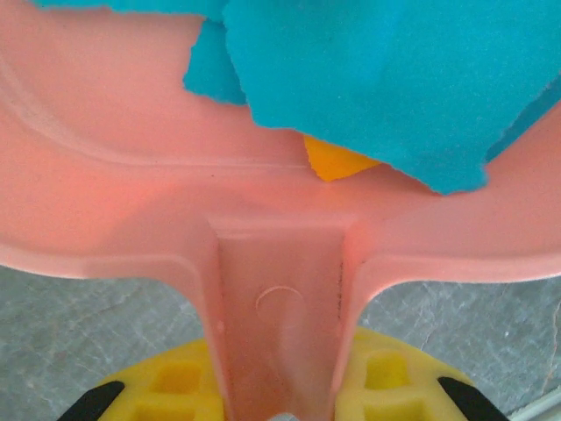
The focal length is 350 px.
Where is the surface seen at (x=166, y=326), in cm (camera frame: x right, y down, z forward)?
(-10.0, 10.6, 31.5)

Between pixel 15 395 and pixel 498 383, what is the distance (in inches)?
18.00

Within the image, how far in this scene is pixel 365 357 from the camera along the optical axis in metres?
0.070

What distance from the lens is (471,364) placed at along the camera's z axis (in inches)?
13.41

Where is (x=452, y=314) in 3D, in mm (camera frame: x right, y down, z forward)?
(174, 102, 338)

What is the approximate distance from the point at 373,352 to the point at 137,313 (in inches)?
11.40

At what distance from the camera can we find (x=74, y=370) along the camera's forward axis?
0.308 metres

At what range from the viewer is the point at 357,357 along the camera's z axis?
0.231 ft

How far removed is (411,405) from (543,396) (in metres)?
0.410

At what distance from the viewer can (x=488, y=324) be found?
0.342m

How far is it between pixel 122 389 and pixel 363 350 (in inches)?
1.87

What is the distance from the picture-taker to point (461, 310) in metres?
0.339

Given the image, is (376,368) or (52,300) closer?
(376,368)

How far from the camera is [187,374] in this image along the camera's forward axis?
0.071m

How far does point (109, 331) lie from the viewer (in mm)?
310

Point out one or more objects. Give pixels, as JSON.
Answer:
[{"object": "pink dustpan", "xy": [114, 184]}]

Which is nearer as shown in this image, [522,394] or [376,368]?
[376,368]

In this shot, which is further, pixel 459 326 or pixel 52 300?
pixel 459 326
